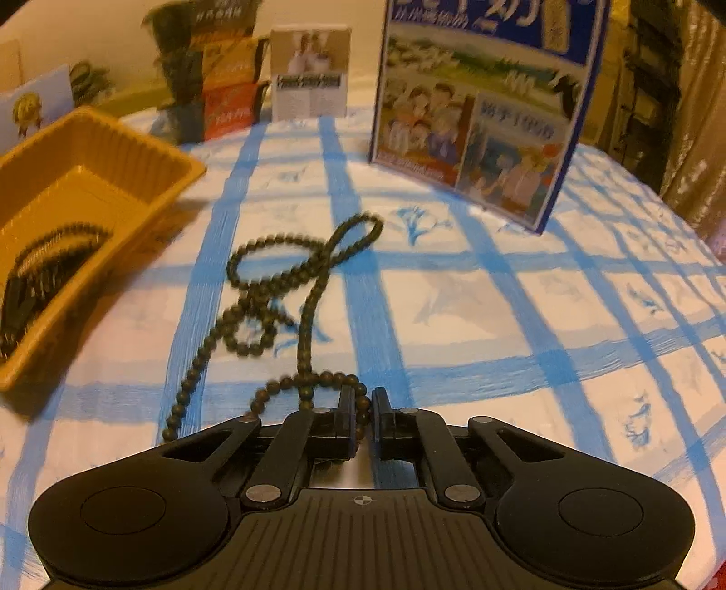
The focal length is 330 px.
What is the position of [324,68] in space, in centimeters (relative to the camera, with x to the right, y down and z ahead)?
(-6.3, -41.5, 46.4)

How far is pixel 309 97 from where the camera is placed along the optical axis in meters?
0.498

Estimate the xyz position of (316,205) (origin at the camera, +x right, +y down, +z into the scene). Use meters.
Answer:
(-0.044, -0.104, 0.316)

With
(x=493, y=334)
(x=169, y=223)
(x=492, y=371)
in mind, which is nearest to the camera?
(x=492, y=371)

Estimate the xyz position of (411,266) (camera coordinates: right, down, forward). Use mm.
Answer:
(39, -36, 260)

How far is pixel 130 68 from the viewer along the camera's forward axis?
74.1 cm

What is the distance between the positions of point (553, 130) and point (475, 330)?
214 mm

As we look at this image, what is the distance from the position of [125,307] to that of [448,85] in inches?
14.14

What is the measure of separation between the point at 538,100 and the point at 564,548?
0.338 meters

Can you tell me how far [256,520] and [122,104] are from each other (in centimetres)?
100.1

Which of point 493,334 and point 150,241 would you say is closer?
point 493,334

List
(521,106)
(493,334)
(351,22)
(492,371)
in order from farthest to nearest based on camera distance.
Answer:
(351,22), (521,106), (493,334), (492,371)

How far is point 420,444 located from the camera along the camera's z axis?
8.0 cm

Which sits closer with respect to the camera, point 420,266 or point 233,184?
point 420,266

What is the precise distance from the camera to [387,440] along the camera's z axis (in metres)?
0.089

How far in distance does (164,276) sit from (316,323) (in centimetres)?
13.4

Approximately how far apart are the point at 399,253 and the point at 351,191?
112 millimetres

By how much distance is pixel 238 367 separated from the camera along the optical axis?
0.613ft

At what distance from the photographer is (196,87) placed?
401 millimetres

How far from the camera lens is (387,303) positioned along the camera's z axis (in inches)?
9.08

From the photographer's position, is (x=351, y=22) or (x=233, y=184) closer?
(x=233, y=184)

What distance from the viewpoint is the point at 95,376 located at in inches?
6.62

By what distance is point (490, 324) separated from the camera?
0.734 feet
